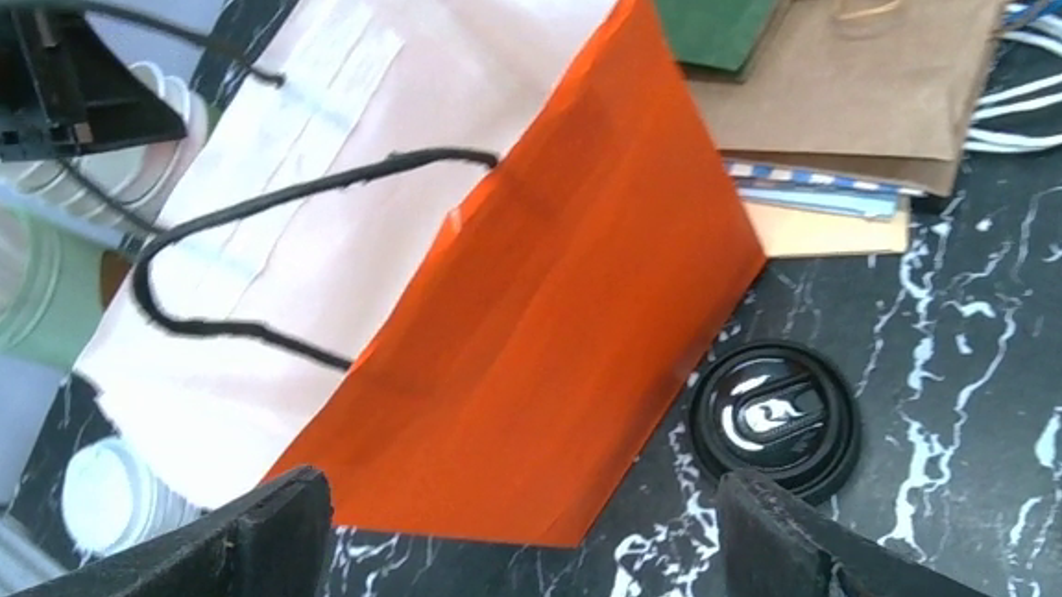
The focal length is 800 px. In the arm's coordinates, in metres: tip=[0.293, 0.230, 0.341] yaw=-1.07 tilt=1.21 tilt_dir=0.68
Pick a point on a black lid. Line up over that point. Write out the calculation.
Black lid: at (772, 413)
Where the gripper would land: (801, 576)
Gap right in the picture: about 0.001 m
Gap up in the picture: about 0.081 m
Picture right, in the arm's axes = (cos(yaw), sin(yaw)) = (cos(-1.07), sin(-1.07)) = (0.480, -0.877)
Picture up, in the arm's axes = (-sin(yaw), cos(yaw)) = (0.877, 0.480)
Move = gap right * picture right + gap up * picture up = 0.001 * (0.480, -0.877) + 0.081 * (0.877, 0.480) = (0.072, 0.038) m
New position = tip + move = (0.293, 0.230) + (0.072, 0.038) = (0.365, 0.268) m
Distance to move = sqrt(0.072^2 + 0.038^2) = 0.081 m
Lined up already (within 0.02 m)? 0.081 >= 0.02, so no
